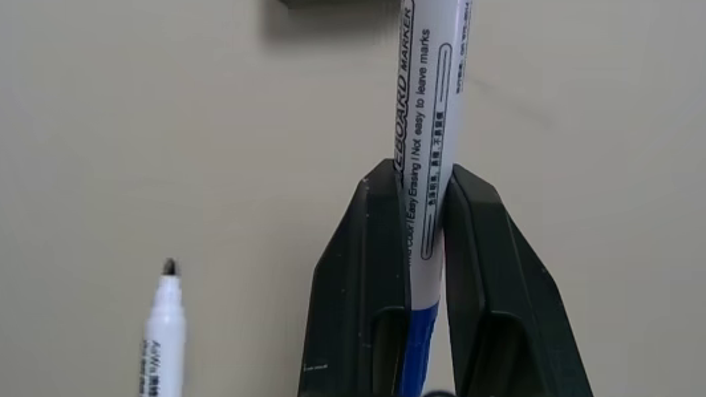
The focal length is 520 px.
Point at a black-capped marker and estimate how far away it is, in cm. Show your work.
Pixel: (158, 365)
Edges: (141, 363), (183, 365)
Apparent size = √((183 − 141)² + (365 − 363)²) = 42 px
Physical size ≈ 1.4 cm
Distance = focal length × physical size / apparent size = 520 × 1.4 / 42 = 17.3 cm
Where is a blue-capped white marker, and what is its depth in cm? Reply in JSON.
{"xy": [431, 59], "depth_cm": 10.3}
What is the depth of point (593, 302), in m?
0.185
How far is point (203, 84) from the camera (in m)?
0.216
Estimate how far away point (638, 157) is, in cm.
19.7
